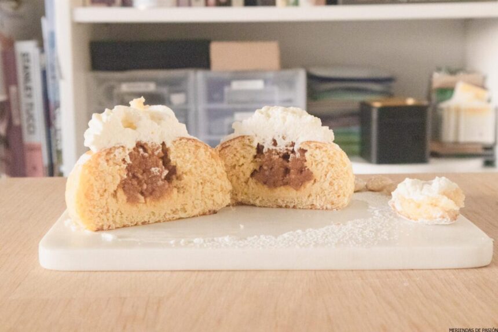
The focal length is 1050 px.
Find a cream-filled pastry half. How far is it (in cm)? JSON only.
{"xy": [143, 171], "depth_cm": 60.5}
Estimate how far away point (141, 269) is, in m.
0.55
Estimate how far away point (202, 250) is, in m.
0.55
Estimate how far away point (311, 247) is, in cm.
55.3
